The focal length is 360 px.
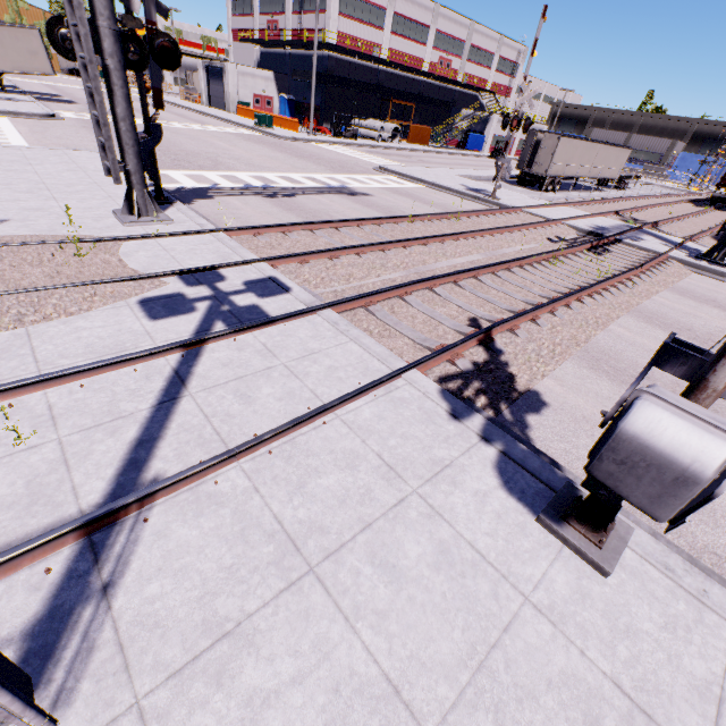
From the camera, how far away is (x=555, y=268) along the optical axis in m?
11.3

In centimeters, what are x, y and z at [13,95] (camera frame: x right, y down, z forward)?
(-2549, -1946, 2644)

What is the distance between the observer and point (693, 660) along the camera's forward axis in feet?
9.09

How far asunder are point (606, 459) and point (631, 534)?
1.53m

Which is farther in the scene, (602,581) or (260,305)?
(260,305)

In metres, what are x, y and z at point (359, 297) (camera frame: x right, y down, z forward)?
(-0.08, -1.24, 6.92)

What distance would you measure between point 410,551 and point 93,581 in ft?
7.91

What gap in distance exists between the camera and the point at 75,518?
282 centimetres

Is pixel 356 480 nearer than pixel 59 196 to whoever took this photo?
Yes

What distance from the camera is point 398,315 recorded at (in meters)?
7.10

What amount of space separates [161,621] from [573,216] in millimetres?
22614

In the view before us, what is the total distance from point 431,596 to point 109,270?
7.17 metres

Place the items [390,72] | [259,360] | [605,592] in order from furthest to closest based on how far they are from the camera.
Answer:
[390,72]
[259,360]
[605,592]

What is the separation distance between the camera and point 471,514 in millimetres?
3531

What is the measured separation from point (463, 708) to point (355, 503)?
5.23 feet

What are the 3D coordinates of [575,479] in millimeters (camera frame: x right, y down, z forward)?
(2552, 1395, 4355)

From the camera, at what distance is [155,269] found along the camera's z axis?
6863 millimetres

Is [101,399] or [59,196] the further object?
[59,196]

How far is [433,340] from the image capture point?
6.36 metres

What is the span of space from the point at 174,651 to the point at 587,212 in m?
25.2

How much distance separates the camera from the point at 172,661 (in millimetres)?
2330

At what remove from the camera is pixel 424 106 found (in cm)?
5297

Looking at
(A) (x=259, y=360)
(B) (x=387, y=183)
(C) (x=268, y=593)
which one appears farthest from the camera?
(B) (x=387, y=183)
